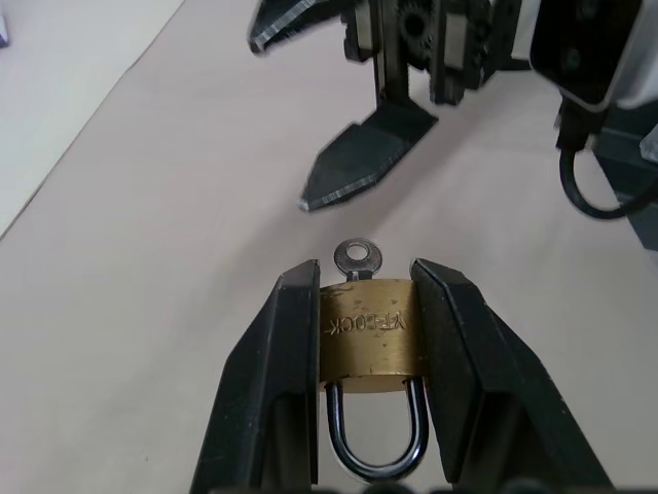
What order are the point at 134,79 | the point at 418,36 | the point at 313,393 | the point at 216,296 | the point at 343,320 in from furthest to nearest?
the point at 134,79 > the point at 216,296 > the point at 418,36 > the point at 343,320 > the point at 313,393

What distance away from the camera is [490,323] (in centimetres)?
7.0

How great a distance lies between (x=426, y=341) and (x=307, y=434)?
0.034 meters

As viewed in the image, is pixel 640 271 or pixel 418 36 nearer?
pixel 418 36

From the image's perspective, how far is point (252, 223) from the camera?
23.6cm

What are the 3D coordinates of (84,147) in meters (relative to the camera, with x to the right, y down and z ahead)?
(-0.171, -0.071, 0.281)

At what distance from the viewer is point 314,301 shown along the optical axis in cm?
7.9

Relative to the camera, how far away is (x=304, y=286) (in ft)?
0.274

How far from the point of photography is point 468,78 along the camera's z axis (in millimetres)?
146

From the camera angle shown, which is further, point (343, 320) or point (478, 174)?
point (478, 174)

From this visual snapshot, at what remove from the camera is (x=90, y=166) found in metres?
0.270

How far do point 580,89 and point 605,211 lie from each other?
68mm

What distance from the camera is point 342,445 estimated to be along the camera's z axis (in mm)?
83

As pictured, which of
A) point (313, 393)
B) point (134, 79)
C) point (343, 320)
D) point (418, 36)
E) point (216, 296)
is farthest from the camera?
point (134, 79)

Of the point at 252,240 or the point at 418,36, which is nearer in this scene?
the point at 418,36

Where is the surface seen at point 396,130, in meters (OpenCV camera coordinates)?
(0.025, -0.045, 0.154)

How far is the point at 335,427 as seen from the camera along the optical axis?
8.6cm

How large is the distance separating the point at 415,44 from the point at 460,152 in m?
0.139

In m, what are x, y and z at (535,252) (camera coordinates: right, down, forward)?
(0.115, 0.002, 0.225)

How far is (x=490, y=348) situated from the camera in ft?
0.213

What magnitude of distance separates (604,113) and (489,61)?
43 mm

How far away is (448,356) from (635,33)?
0.113m

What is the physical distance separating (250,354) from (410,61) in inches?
5.36
